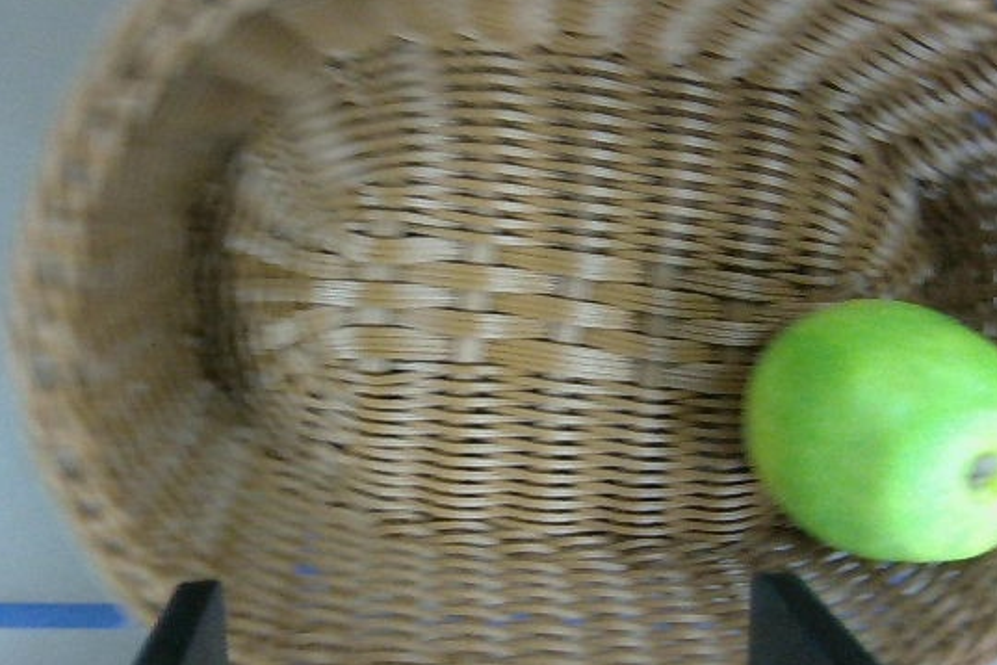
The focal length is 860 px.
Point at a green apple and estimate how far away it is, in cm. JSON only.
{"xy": [879, 396], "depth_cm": 24.5}
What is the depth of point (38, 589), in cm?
31.7
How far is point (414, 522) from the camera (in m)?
0.294
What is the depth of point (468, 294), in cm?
28.0
